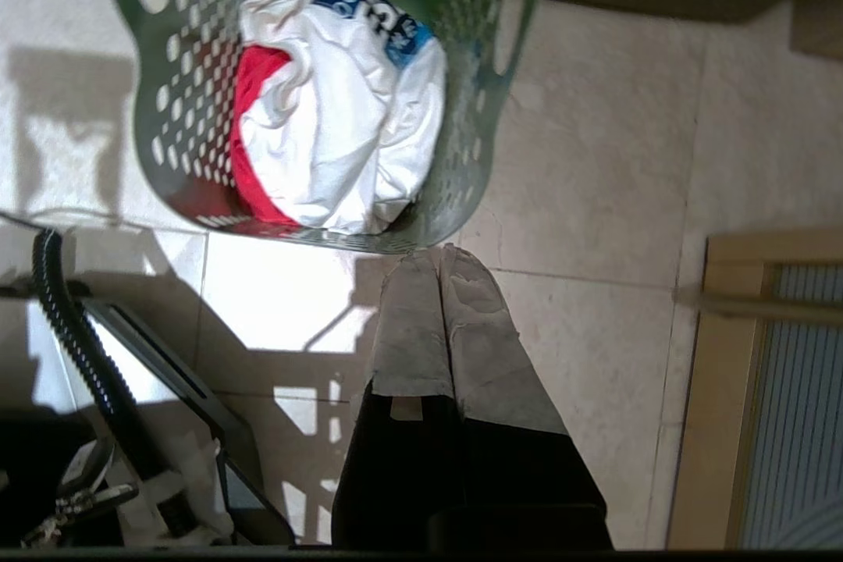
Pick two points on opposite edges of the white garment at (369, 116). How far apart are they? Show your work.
True size ≈ 22.1 cm
Opposite edges: (241, 116), (442, 116)
Apparent size = 442 - 241 = 201 px
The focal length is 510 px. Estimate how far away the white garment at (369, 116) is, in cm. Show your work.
Distance = focal length × true size / apparent size = 510 × 22.1 / 201 = 56.1 cm
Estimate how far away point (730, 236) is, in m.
0.72
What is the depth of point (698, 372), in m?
0.74
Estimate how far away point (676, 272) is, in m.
0.76
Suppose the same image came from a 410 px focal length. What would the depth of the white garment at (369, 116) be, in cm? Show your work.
Distance = focal length × true size / apparent size = 410 × 22.1 / 201 = 45.1 cm
